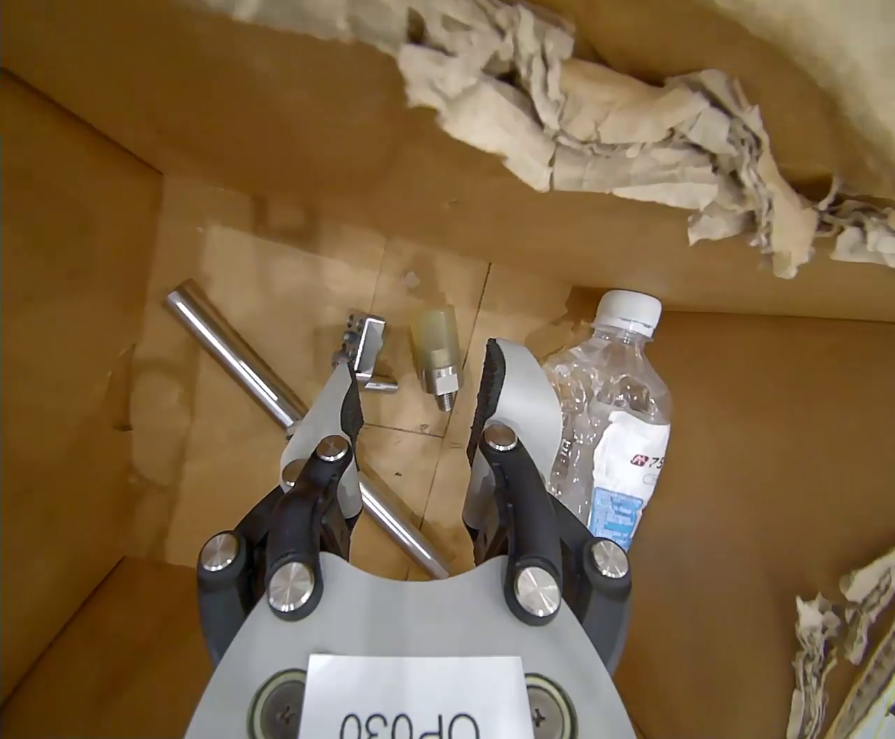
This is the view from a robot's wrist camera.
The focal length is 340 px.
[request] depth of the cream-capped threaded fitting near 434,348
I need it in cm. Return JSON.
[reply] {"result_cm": 17.6}
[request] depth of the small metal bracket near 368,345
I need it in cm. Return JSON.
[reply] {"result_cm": 16.8}
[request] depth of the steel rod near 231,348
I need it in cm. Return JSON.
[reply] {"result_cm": 16.8}
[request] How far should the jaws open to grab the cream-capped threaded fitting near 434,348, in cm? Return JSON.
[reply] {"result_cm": 2.5}
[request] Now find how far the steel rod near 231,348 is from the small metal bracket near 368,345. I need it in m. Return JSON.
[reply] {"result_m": 0.067}
